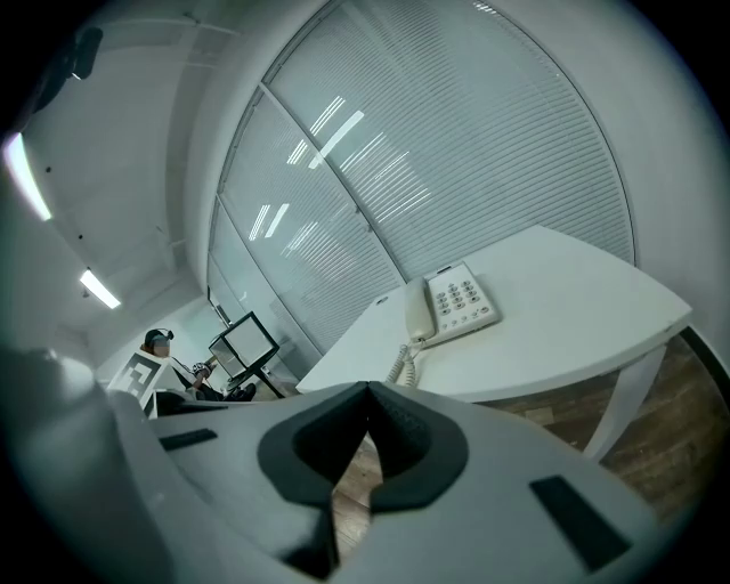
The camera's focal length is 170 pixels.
- front-most of pixel [230, 245], pixel [357, 316]: pixel [357, 316]
- pixel [463, 219] camera range (millimetres): 619
- camera depth of pixel [339, 238] (millimetres): 911
- pixel [457, 309] z-depth (millimetres): 301
- dist pixel [457, 309] to pixel [463, 219] (millimetres): 509
- deeper of pixel [494, 391] and pixel [276, 322]: pixel [276, 322]
- direct distance pixel [494, 391]–pixel [230, 245] (millimetres): 2175
